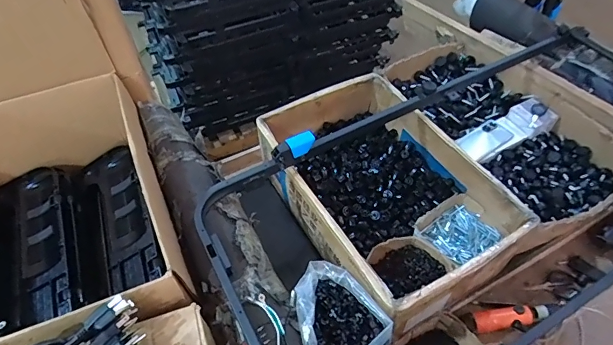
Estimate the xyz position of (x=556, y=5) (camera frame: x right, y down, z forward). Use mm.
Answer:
(774, -517, 1268)

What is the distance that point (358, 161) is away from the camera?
3.262ft

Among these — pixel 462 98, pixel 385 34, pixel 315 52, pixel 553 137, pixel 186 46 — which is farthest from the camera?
pixel 315 52

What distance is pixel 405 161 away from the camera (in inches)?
38.86

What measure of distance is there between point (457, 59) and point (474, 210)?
0.516 m

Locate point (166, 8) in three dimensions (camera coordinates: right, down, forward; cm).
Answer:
(-48.2, -56.4, 140.6)

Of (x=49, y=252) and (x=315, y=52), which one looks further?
(x=315, y=52)

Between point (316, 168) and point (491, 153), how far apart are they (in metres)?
0.435

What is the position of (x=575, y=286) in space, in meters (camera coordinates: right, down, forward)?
(0.575, 0.244, 0.877)

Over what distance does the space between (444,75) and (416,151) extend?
0.322m

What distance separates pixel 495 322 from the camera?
31.86 inches

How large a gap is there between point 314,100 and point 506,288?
1.978ft

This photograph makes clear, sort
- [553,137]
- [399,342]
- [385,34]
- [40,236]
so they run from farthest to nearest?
[385,34] > [553,137] > [40,236] > [399,342]

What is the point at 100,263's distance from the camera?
85.5cm

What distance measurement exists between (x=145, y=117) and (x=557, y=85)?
98.7 cm

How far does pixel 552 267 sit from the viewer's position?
3.009 feet

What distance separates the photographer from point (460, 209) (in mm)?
906

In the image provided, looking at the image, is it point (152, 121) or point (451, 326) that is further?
point (152, 121)

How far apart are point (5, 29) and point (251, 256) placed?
0.640m

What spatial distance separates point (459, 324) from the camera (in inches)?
30.41

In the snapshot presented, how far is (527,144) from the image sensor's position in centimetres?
100.1

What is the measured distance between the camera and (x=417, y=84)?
46.08 inches

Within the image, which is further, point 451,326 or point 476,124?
point 476,124
